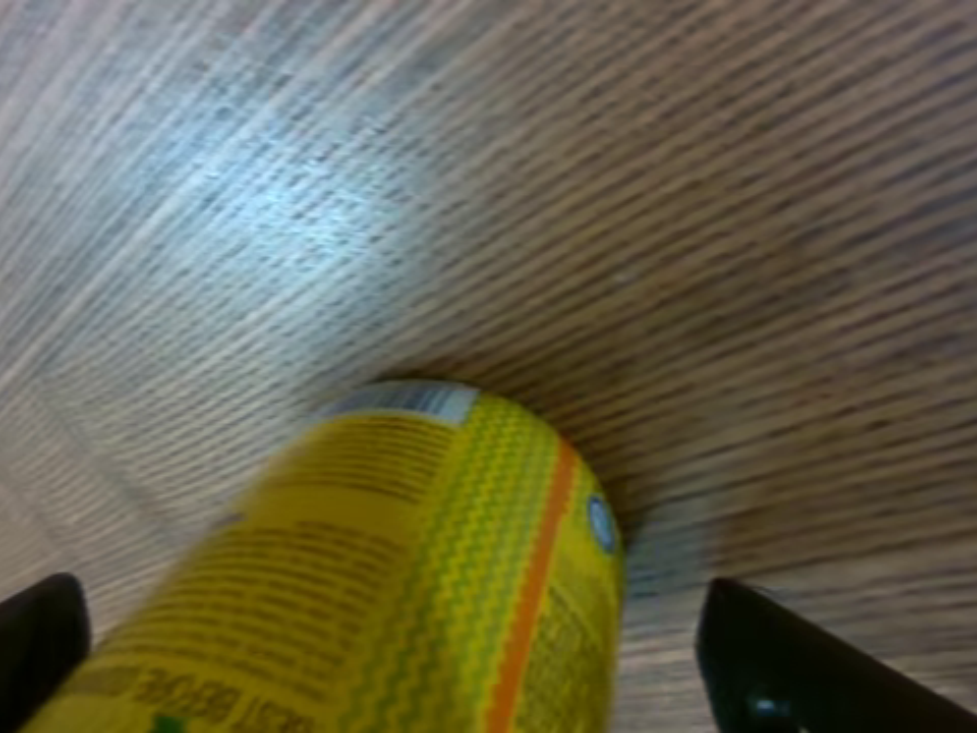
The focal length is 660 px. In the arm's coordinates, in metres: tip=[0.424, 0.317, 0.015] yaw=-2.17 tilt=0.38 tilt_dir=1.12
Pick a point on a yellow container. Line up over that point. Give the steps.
Yellow container: at (391, 601)
Spot straight below the gripper: (443, 505)
Gap right in the picture ≈ 0.007 m, ignoring height (the point only appears left of the landing spot because of the viewpoint)
Gap up in the picture ≈ 0.023 m, ignoring height (the point only appears below the landing spot because of the viewpoint)
Picture right, in the arm's axes = (cos(yaw), sin(yaw)) = (cos(-2.17), sin(-2.17)) = (-0.564, -0.826)
Picture up, in the arm's axes = (-sin(yaw), cos(yaw)) = (0.826, -0.564)
Move = gap right × picture right + gap up × picture up = 0.007 × (-0.564, -0.826) + 0.023 × (0.826, -0.564) = (0.015, -0.019) m
Goal = tip + move = (0.424, 0.317) + (0.015, -0.019) = (0.439, 0.298) m
Length of the move = √(0.015² + (-0.019)²) = 0.024 m
Lined up before the move (within 0.02 m)? 0.024 ≥ 0.02, so no
